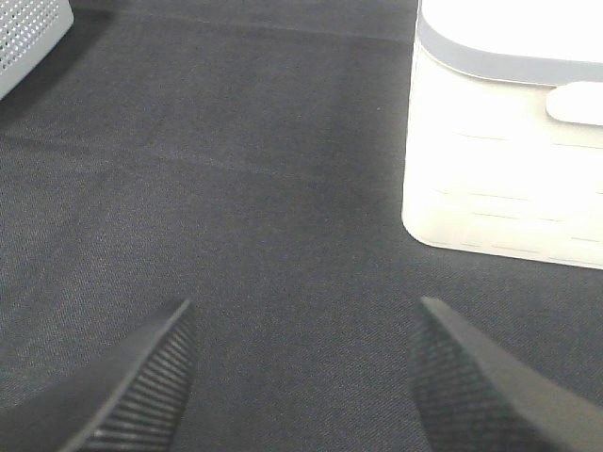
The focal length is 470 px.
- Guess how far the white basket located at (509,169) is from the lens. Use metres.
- Approx. 0.338 m
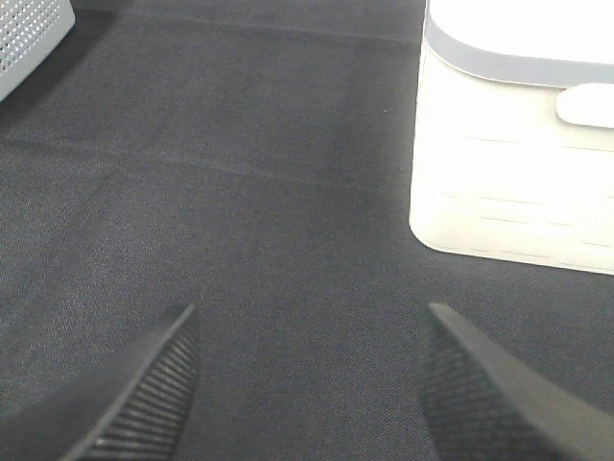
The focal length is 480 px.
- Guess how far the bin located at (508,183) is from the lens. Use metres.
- Approx. 0.348 m
